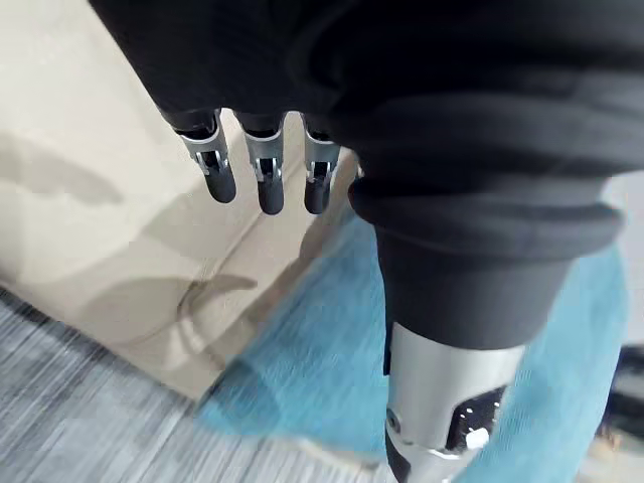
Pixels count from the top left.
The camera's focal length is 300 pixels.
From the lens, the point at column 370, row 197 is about 63 millimeters away.
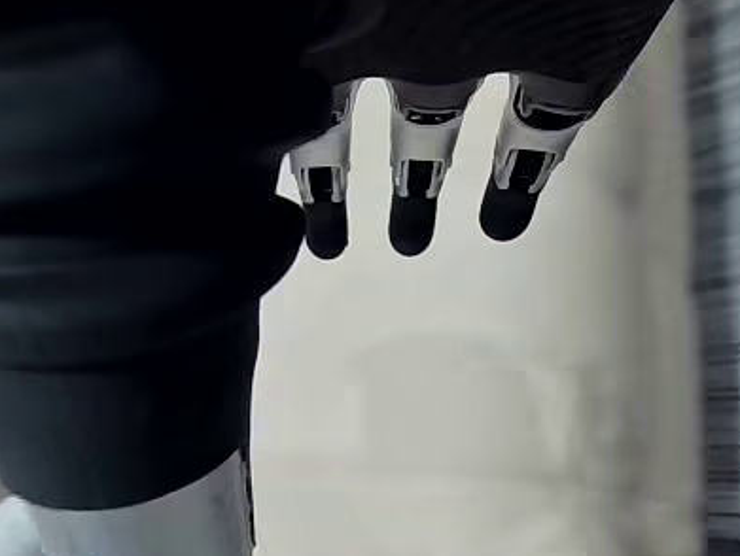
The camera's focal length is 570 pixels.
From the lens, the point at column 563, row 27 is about 83 millimeters away.
